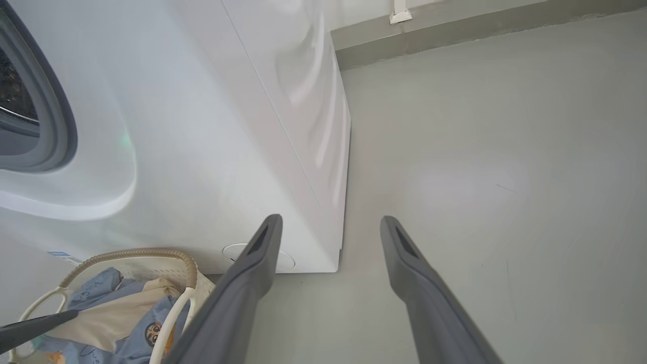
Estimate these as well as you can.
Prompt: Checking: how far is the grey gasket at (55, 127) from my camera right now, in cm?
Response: It's about 22.5 cm away.

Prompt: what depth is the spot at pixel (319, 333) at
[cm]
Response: Roughly 34.6 cm.

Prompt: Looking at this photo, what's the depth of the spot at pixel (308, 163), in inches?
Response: Approximately 11.8 in.

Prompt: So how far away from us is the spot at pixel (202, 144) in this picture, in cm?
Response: That's 20.3 cm.

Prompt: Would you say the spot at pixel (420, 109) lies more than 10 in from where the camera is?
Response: yep

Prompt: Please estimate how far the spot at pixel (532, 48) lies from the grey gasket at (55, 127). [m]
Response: 0.950 m or so.

